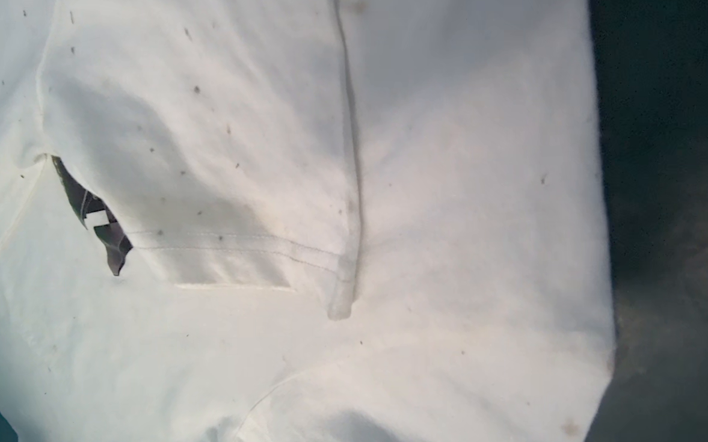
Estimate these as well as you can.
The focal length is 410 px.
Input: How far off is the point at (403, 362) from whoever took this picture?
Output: The camera is 16.3 cm from the point at (403, 362).
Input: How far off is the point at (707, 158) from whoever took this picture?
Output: The camera is 10.5 cm from the point at (707, 158).
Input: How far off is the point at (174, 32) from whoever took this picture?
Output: The camera is 16.4 cm from the point at (174, 32).
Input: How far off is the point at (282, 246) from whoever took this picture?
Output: The camera is 17.1 cm from the point at (282, 246).
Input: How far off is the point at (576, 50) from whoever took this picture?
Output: The camera is 11.1 cm from the point at (576, 50).
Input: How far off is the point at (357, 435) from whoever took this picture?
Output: The camera is 17.9 cm from the point at (357, 435).
